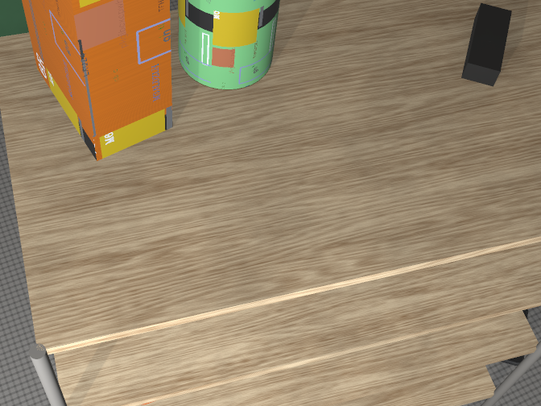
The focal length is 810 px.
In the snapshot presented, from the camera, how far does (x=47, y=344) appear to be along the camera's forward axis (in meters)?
0.50

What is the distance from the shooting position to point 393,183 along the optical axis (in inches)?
23.25

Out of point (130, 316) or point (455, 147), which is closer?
point (130, 316)

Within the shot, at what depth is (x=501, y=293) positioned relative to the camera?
2.306ft

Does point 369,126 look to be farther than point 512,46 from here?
No

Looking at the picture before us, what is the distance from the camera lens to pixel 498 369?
3.644ft

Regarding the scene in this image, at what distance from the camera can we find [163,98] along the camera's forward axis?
0.57 metres

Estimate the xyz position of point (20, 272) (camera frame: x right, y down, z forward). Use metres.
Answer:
(-0.350, 0.097, 1.124)

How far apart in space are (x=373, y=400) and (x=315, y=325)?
289 millimetres

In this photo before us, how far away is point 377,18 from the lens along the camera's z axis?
68.0 cm

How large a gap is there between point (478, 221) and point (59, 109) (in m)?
0.32

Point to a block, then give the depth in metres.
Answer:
(487, 44), 0.650 metres

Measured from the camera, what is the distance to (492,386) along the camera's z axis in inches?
37.15

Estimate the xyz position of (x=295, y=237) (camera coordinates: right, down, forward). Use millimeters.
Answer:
(17, 24, 559)

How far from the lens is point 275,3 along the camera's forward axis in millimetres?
571

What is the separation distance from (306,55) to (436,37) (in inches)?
4.43

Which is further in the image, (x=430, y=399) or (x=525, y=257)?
(x=430, y=399)

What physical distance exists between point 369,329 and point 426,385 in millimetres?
300
